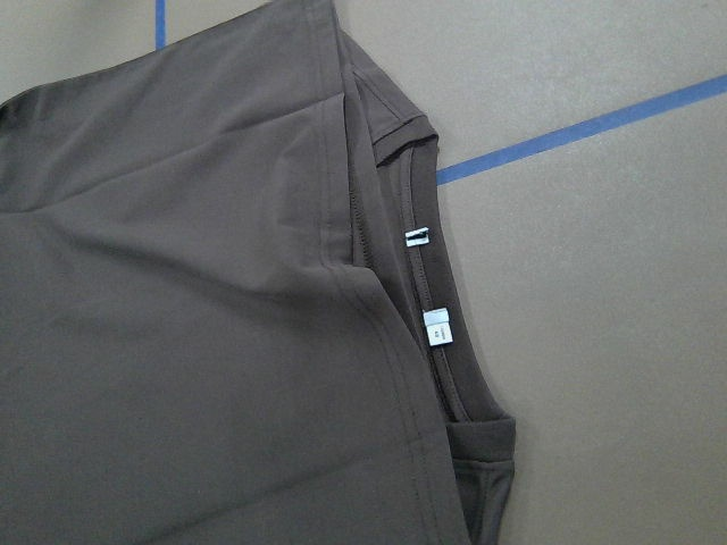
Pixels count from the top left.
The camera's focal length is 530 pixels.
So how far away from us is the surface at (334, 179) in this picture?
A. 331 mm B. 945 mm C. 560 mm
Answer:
A.
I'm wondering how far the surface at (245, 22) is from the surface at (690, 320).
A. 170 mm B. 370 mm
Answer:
B.
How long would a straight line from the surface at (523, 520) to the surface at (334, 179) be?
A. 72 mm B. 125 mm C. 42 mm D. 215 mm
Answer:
D.
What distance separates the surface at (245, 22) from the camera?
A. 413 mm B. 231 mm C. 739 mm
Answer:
A.
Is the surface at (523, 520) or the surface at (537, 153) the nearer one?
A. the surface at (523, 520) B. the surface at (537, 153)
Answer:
A.
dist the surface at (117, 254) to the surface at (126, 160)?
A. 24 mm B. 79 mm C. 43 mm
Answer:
B.
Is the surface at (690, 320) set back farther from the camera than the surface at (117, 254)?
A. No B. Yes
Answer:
A.
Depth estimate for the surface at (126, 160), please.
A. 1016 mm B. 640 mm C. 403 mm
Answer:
C.
